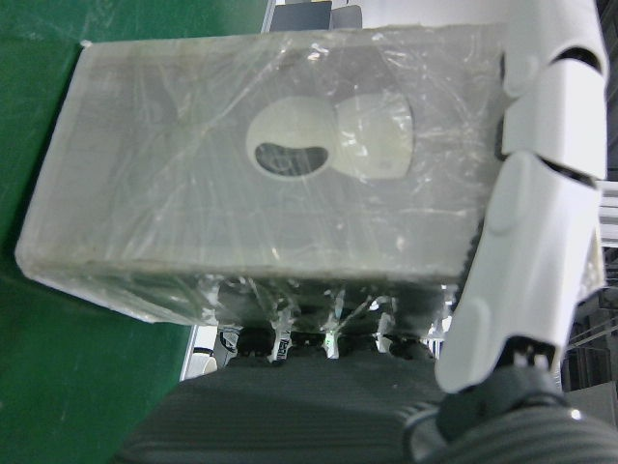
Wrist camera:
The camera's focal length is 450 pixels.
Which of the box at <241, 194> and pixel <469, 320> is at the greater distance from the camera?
the box at <241, 194>
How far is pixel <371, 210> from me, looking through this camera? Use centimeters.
11cm
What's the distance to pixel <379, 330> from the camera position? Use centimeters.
17cm
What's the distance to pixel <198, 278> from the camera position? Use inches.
5in
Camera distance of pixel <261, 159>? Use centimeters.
12cm
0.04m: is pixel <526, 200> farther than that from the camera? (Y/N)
Y
